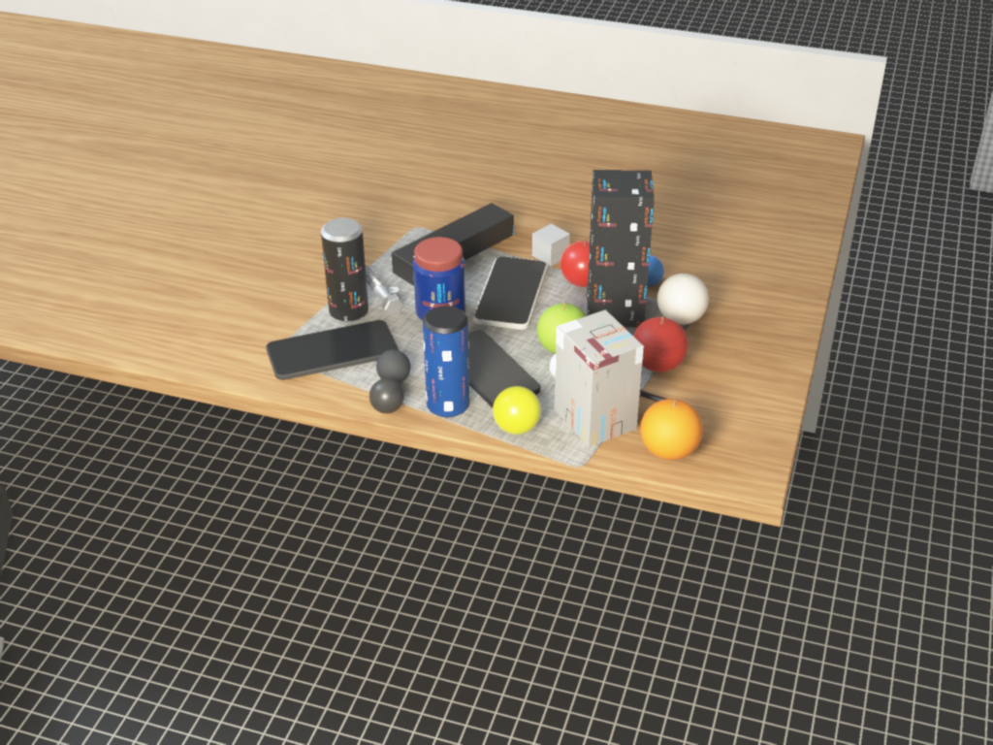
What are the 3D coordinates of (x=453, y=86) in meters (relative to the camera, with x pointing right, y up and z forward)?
(-0.074, 0.491, 2.315)

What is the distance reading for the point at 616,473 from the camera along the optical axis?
61.13 inches

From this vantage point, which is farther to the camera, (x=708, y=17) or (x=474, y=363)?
(x=708, y=17)

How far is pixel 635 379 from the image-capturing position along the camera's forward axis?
5.110 ft

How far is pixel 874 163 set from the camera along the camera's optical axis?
11.063 feet

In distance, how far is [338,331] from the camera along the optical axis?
175.1 cm

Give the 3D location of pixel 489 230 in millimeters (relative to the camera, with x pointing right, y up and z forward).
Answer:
(-10, 200, 1899)

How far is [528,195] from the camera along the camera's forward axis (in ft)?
6.674

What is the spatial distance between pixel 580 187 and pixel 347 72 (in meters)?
0.554

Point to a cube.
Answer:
[550, 243]

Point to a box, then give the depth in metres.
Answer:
[620, 243], 1.688 metres

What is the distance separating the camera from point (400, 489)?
245.4 centimetres

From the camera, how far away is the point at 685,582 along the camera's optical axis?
2274 millimetres

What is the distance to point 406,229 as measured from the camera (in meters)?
1.961

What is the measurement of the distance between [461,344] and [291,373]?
24.9 cm

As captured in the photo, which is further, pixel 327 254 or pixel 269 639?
pixel 269 639

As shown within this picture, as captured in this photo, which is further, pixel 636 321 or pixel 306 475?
pixel 306 475

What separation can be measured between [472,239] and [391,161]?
1.000ft

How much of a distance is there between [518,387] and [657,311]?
300mm
